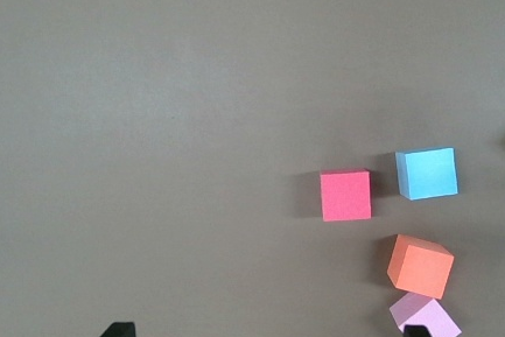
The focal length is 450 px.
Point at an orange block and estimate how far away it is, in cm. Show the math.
Pixel: (419, 267)
Edge pixels: (390, 258), (448, 274)
Size in the image = sqrt((448 - 390)^2 + (274 - 258)^2) = 60 px
True size: about 7.6 cm
Depth = focal length * true size / size in the image = 450 * 7.6 / 60 = 57.0 cm
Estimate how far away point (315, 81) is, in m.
0.617
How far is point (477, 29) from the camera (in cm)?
61.1
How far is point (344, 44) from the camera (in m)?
0.612
